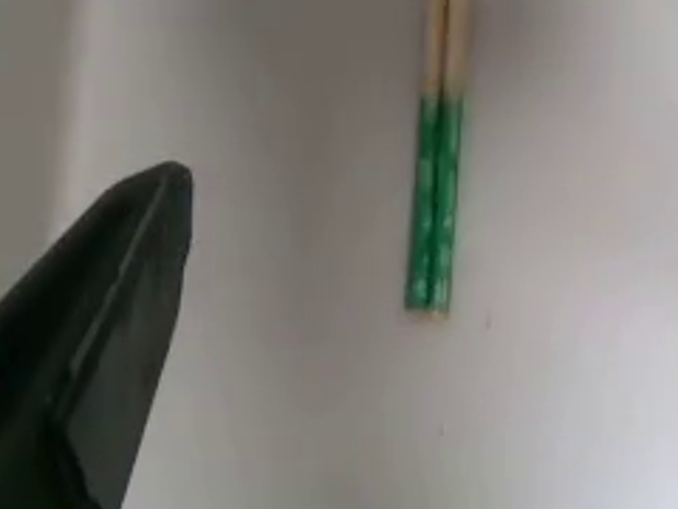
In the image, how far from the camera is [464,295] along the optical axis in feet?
0.930

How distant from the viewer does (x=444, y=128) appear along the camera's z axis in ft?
0.933

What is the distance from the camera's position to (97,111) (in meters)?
0.297

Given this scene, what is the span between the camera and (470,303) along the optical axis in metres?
0.283

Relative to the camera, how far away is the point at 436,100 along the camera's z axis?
28.5 cm

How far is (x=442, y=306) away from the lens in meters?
0.283
